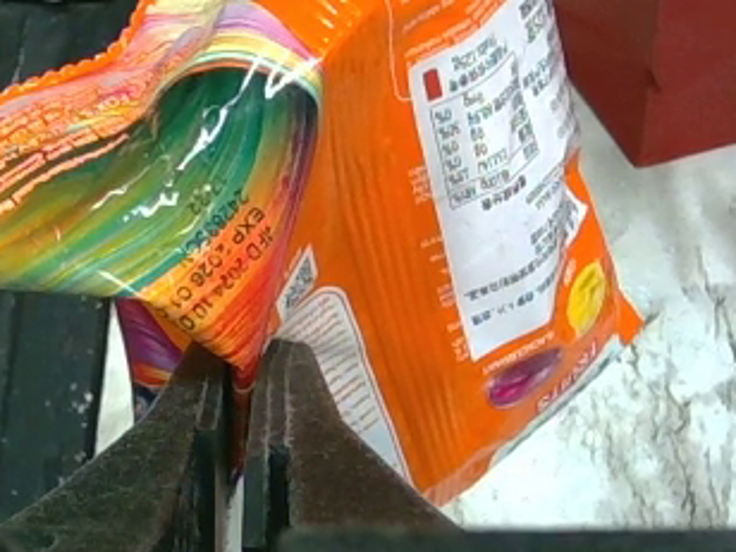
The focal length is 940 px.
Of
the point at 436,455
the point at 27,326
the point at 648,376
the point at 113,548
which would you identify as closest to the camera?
the point at 113,548

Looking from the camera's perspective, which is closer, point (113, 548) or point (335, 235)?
point (113, 548)

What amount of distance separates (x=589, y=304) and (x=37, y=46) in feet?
1.299

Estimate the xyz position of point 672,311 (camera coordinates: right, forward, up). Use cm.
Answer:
(13.0, 41.6, -1.5)

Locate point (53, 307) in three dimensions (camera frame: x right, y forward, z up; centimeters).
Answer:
(-14.9, 43.8, -1.5)

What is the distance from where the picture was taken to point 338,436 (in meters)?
0.102

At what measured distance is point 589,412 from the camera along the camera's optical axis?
0.404 m

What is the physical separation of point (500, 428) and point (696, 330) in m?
0.264

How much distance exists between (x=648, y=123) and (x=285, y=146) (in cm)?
32.7

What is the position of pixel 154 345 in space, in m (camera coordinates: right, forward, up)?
(-0.029, 0.128, -0.009)

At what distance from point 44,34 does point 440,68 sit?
41.0 centimetres

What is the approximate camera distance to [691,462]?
15.50 inches

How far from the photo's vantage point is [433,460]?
16.7 centimetres

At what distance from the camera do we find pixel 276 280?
0.124 metres

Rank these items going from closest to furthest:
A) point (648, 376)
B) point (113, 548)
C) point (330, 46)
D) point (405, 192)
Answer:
point (113, 548) → point (330, 46) → point (405, 192) → point (648, 376)

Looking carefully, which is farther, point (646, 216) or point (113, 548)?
point (646, 216)

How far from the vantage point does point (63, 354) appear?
42.9cm

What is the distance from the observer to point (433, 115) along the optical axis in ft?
0.464

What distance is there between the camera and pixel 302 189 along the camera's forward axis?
0.124 metres

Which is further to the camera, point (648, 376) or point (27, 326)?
point (27, 326)

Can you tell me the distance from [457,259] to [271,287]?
0.042 m

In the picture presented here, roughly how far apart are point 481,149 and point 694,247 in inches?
11.95

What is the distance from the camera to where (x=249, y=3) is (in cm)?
12.3
